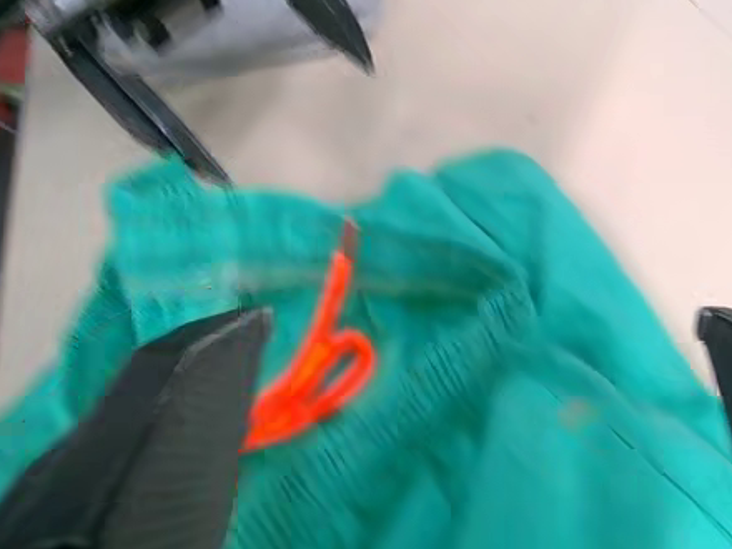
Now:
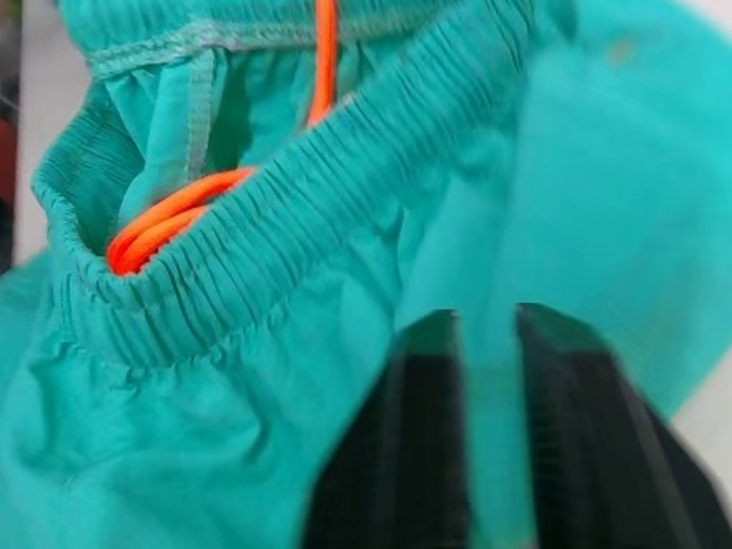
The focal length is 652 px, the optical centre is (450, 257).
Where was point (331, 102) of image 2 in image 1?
[337, 331]
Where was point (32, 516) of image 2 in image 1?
out of view
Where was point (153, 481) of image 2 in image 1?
out of view
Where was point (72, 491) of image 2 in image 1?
out of view
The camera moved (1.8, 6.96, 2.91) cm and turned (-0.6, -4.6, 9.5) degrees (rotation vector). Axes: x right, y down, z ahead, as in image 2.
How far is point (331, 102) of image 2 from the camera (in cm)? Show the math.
Match in image 1: (337, 331)
Lens distortion: small
With the camera's turn undone = (337, 331) rotated by (0.6, 4.6, -9.5) degrees = (403, 337)
Shift in y = 337 - 102 = 235 px
Pixels from centre = 337 - 257 = 80 px
Depth = (focal length * move down - pixels from centre * move ahead) / shift = (652 * 6.96 - 80 * 2.91) / 235 = (4537.92 - 232.8) / 235 = 4305.12 / 235 = 18.3 cm
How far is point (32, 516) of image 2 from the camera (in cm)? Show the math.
Match in image 1: out of view, so can't triangulate
Depth ≈ 13.1 cm
